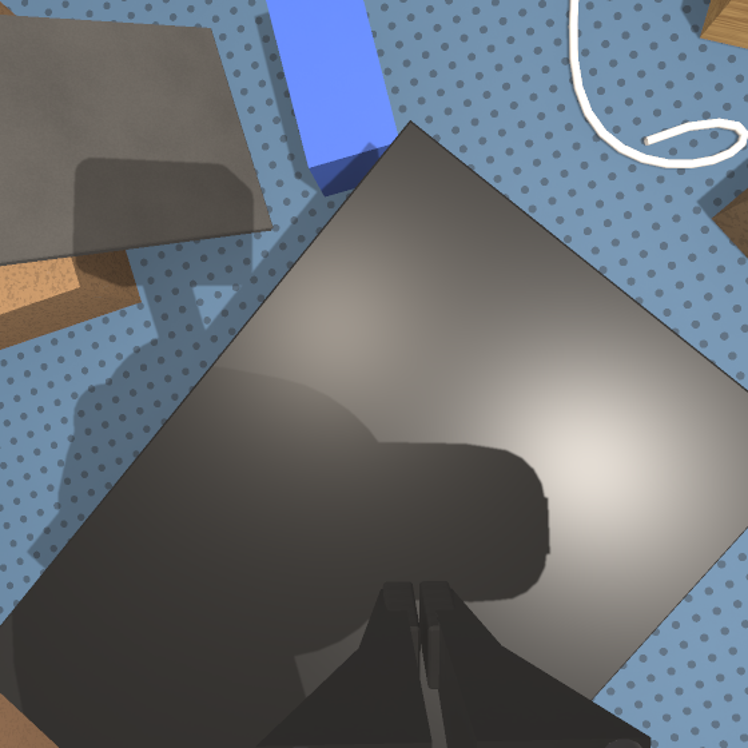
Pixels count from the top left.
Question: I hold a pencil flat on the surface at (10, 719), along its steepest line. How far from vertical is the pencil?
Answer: Roughly 0°.

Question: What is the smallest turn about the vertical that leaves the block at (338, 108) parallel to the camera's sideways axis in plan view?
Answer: Roughly 76°.

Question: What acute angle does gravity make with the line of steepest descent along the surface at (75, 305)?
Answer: Roughly 0°.

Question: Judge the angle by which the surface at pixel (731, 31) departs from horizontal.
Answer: Roughly 90°.

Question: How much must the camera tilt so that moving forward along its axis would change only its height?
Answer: Roughly 5°.

